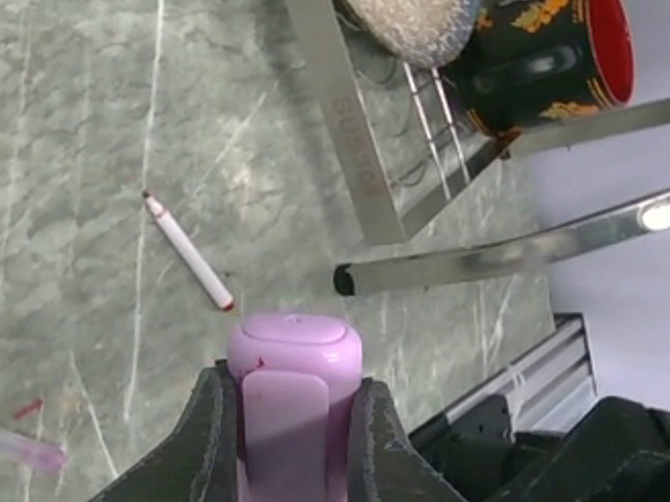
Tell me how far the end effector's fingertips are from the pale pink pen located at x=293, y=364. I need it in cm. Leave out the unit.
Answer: 1.4
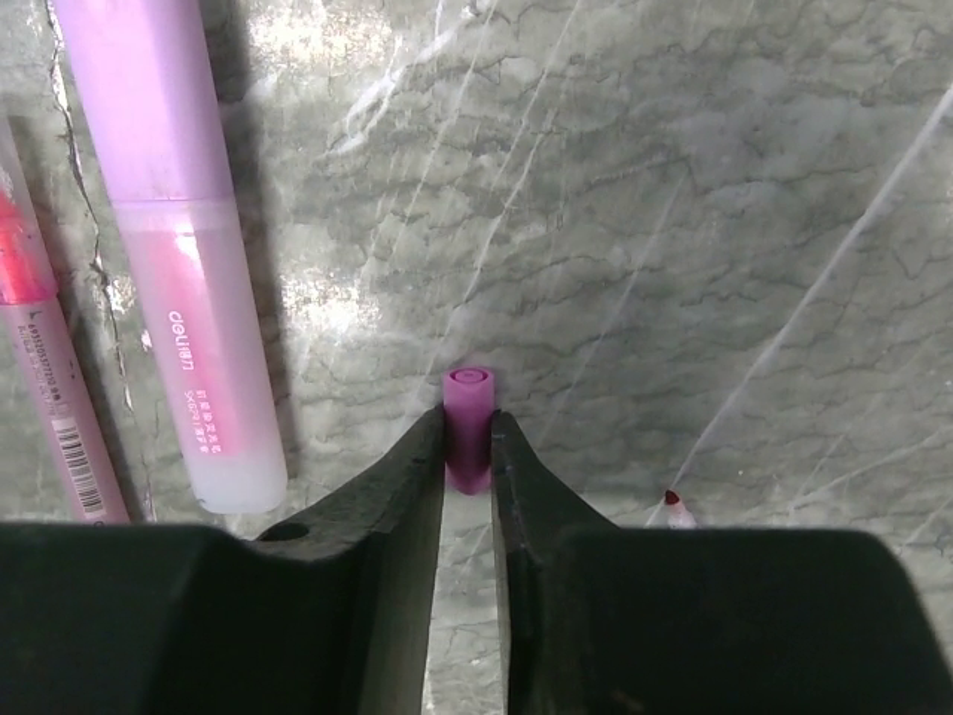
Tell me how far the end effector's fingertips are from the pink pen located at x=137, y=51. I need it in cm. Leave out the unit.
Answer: 10.3
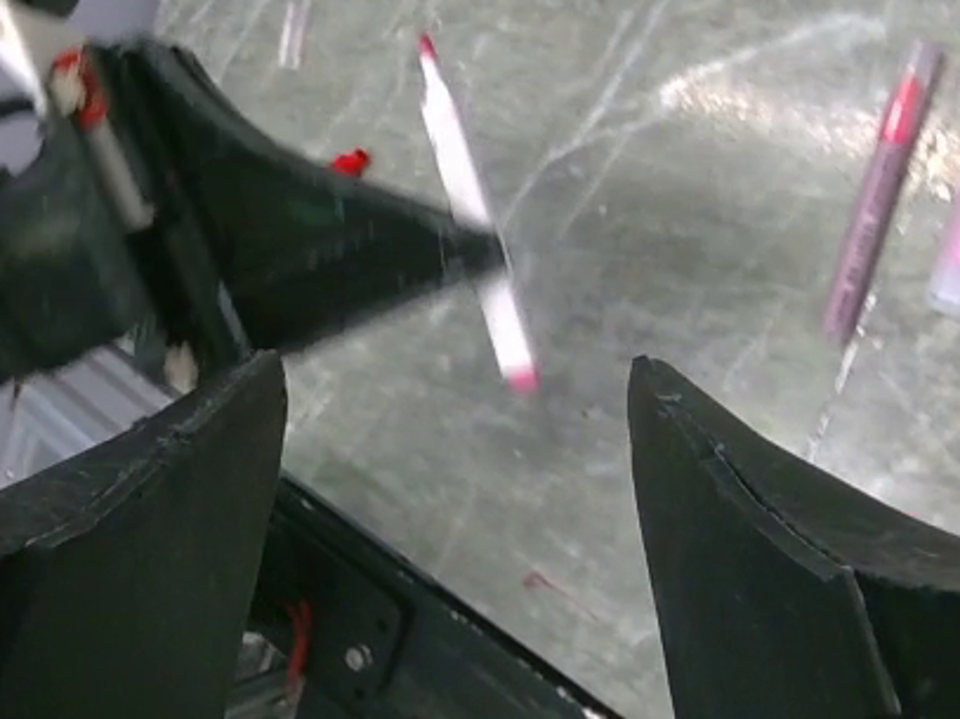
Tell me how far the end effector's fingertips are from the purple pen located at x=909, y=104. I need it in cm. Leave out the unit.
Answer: 26.8
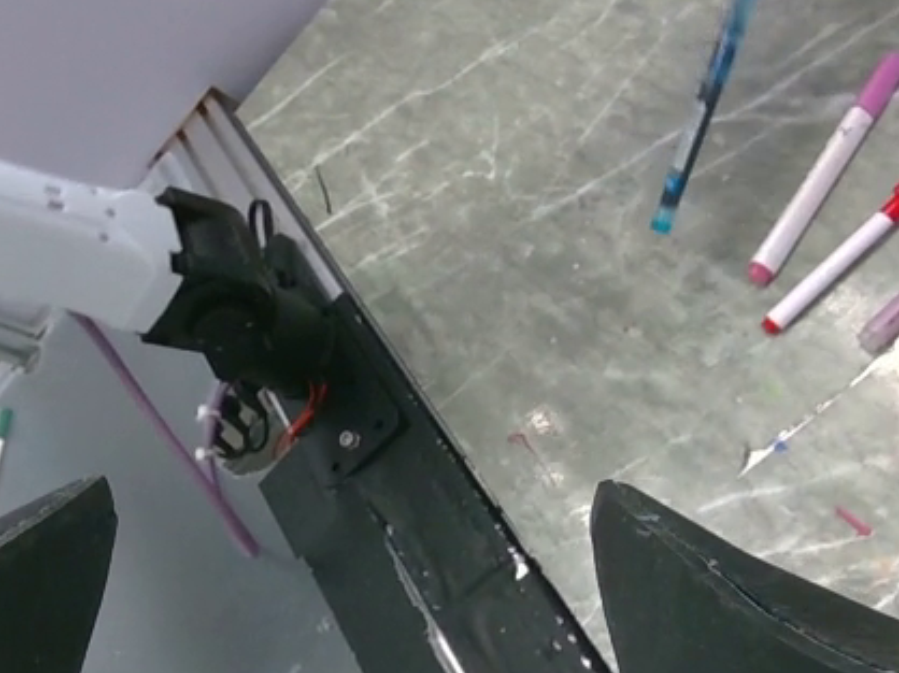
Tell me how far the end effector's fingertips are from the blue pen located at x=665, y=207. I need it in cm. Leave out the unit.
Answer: 36.1
